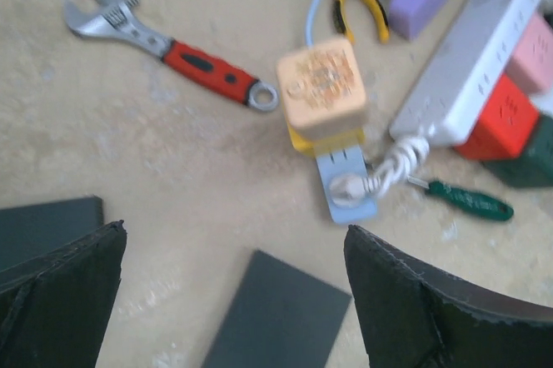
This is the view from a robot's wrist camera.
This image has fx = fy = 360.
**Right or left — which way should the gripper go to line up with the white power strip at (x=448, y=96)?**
Right

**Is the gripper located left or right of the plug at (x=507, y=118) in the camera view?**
Left

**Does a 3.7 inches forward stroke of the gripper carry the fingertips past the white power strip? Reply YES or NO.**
NO

